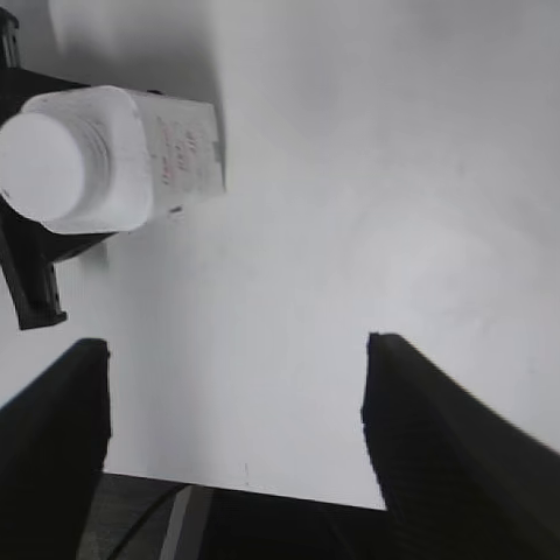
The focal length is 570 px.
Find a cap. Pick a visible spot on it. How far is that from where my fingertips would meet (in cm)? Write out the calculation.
Where the fingertips would meet: pixel (237, 378), depth ≈ 12.1 cm
Cap: pixel (55, 159), depth ≈ 20.6 cm
Ahead = object depth - fingertip depth = 20.6 - 12.1 = 8.5 cm
Right of the fingertips ≈ -6.6 cm
Down from the fingertips ≈ -6.1 cm
Total distance = √(ahead² + right² + down²) = √(8.5² + (-6.6)² + (-6.1)²) = 12.4 cm
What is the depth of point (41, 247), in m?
0.295
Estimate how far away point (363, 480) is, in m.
0.341
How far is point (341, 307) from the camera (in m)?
0.316
